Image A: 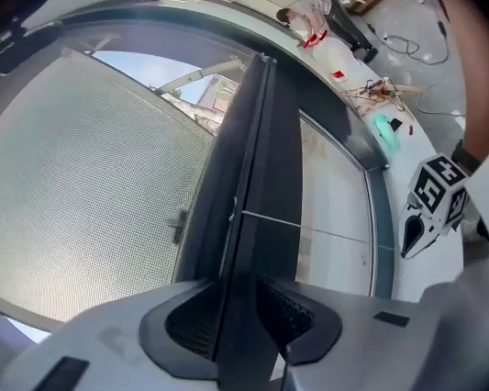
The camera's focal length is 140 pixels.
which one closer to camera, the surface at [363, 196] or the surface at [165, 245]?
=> The surface at [165, 245]
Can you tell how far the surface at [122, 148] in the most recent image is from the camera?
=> 12.7 inches
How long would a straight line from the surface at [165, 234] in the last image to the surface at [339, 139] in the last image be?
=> 26.5 inches
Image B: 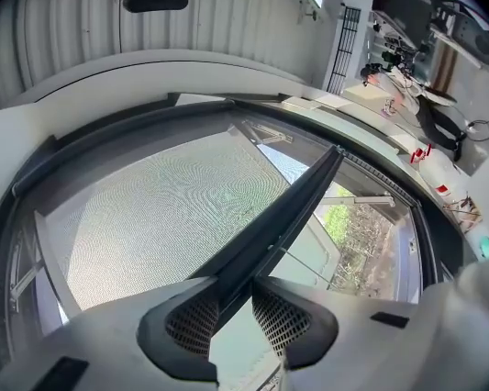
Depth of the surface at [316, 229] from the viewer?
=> 20.9 inches
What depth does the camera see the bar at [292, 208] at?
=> 5.6 inches
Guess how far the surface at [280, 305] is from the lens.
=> 2.4 inches
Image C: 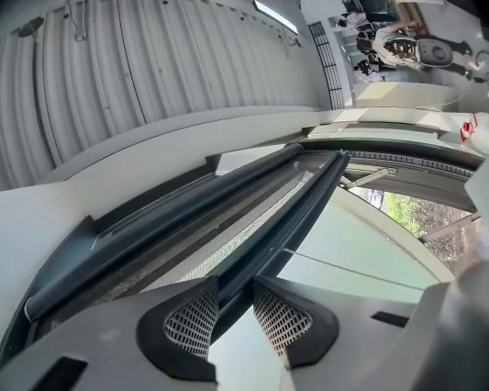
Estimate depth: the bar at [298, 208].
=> 6.2 inches
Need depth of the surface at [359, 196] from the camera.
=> 14.9 inches
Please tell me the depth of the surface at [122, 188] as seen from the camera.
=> 26.1 inches
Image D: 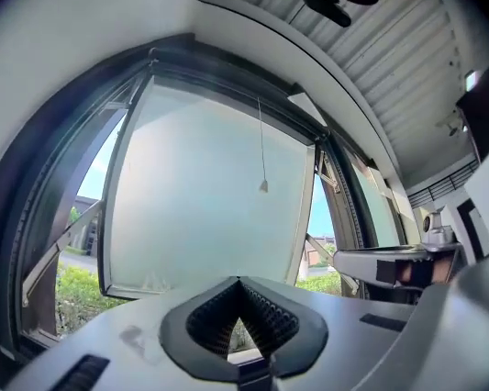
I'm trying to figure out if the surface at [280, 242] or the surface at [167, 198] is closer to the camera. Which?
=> The surface at [167, 198]
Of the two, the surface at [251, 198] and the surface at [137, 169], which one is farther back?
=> The surface at [251, 198]
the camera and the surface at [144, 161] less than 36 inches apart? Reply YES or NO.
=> YES
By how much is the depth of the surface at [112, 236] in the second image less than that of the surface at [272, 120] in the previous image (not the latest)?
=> 48.3 inches
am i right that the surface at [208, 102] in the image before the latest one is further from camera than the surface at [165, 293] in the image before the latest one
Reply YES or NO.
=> YES
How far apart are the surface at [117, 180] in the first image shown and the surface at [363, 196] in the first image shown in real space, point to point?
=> 37.0 inches
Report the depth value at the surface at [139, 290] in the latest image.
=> 12.6 inches
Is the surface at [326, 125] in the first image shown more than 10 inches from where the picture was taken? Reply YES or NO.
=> YES
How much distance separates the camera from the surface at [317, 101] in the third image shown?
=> 113.8 inches
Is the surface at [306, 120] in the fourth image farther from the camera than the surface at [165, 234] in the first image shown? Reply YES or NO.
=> YES
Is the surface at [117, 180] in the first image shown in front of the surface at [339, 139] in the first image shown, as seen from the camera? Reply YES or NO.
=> YES
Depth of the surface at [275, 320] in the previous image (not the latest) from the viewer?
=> 2.9 inches
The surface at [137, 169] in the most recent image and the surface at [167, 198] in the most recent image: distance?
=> 5.2 inches
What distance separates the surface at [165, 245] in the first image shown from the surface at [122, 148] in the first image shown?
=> 13.0 inches
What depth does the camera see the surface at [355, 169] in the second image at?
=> 14.5 inches
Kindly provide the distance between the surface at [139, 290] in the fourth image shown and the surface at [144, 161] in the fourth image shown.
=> 16.8 inches
